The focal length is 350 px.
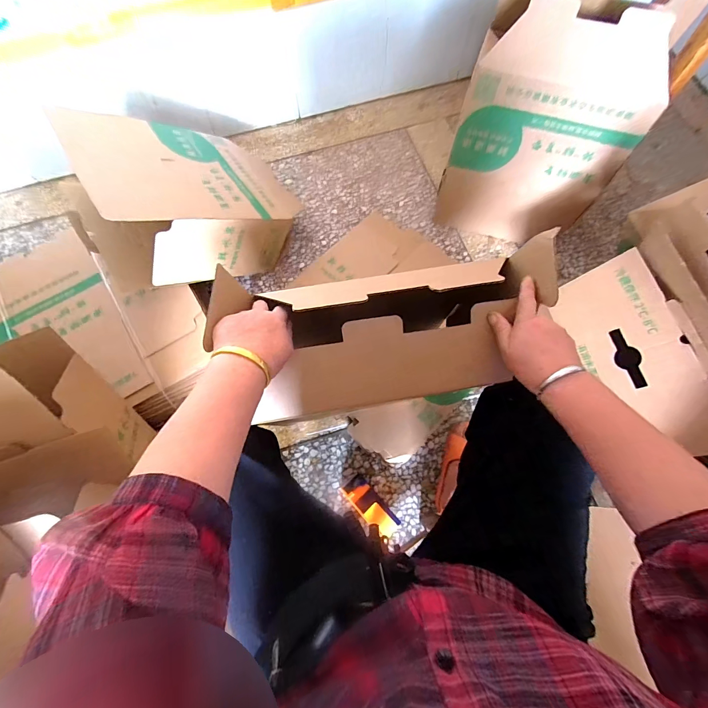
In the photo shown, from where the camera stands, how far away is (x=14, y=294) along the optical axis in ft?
2.982

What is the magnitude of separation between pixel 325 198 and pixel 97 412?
905mm

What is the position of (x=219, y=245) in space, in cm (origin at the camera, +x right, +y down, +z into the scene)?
(-32.8, -26.5, 84.1)

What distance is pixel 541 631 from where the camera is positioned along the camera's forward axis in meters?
0.241

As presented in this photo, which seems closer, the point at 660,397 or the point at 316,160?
the point at 660,397

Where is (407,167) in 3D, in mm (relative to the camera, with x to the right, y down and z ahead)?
(190, -664, 1228)

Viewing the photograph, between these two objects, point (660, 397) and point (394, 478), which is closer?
point (660, 397)

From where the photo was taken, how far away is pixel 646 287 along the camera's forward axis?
2.099ft

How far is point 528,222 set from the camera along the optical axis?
104.7 cm

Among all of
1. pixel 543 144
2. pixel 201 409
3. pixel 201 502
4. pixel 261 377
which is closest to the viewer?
pixel 201 502

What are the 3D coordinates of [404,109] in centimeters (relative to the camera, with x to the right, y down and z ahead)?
(19.4, -93.5, 132.0)

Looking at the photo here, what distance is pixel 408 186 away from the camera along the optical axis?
1188 millimetres

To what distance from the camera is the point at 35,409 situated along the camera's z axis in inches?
21.60

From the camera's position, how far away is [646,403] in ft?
2.174

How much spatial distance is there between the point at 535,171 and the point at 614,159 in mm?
163

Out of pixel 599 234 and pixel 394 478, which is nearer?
pixel 394 478

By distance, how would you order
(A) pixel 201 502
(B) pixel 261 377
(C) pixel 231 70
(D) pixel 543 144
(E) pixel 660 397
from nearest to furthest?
(A) pixel 201 502 → (B) pixel 261 377 → (E) pixel 660 397 → (D) pixel 543 144 → (C) pixel 231 70

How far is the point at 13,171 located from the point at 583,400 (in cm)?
176.2

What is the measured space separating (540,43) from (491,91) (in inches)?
4.21

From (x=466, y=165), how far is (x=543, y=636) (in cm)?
96.5

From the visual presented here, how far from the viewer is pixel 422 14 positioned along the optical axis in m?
1.122

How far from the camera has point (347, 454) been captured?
889 millimetres

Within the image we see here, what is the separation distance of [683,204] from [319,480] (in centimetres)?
90.1
